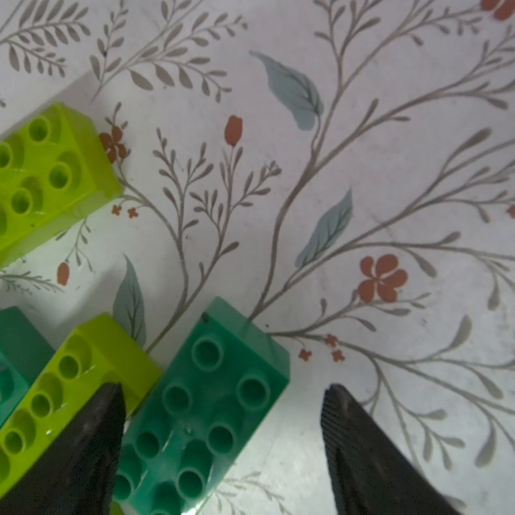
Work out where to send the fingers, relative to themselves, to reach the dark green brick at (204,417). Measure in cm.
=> left: 0.6, down: 0.4 and back: 0.1
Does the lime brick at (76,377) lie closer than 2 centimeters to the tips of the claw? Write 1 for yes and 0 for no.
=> 0
